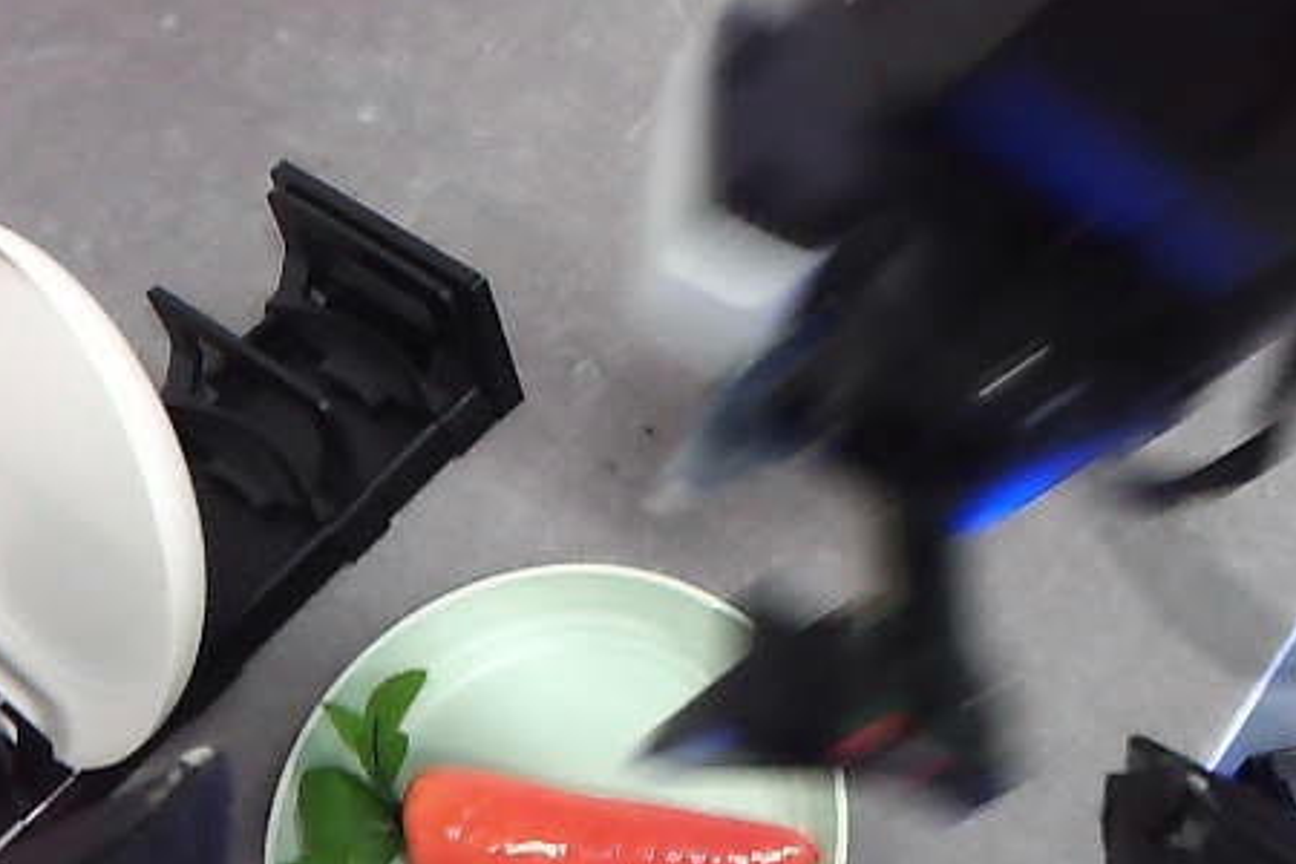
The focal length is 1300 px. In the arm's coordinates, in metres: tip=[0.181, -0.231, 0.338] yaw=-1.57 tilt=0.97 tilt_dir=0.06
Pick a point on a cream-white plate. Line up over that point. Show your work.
Cream-white plate: pixel (10, 479)
Going straight down, the gripper lands: below the image
Error right in the image: about -0.268 m
Error up in the image: about 0.235 m
Image right, in the arm's axes = (cos(yaw), sin(yaw)) = (cos(-1.57), sin(-1.57)) = (0.001, -1.000)
Image up, in the arm's axes = (-sin(yaw), cos(yaw)) = (1.000, 0.001)
Move = error right * image right + error up * image up = -0.268 * (0.001, -1.000) + 0.235 * (1.000, 0.001) = (0.235, 0.268) m
Target = tip + move = (0.181, -0.231) + (0.235, 0.268) = (0.416, 0.037) m
Length of the move = sqrt(0.235^2 + 0.268^2) = 0.356 m
Lined up before the move (within 0.02 m)? 0.356 >= 0.02, so no
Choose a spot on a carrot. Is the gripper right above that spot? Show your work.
Carrot: pixel (597, 836)
Going straight down, the gripper lands: below the image
Error right in the image: about -0.054 m
Error up in the image: about 0.110 m
Image right, in the arm's axes = (cos(yaw), sin(yaw)) = (cos(-1.57), sin(-1.57)) = (0.001, -1.000)
Image up, in the arm's axes = (-sin(yaw), cos(yaw)) = (1.000, 0.001)
Move = error right * image right + error up * image up = -0.054 * (0.001, -1.000) + 0.110 * (1.000, 0.001) = (0.110, 0.054) m
Target = tip + move = (0.181, -0.231) + (0.110, 0.054) = (0.291, -0.177) m
Length of the move = sqrt(0.110^2 + 0.054^2) = 0.123 m
Lined up (within 0.02 m)? 0.123 >= 0.02, so no
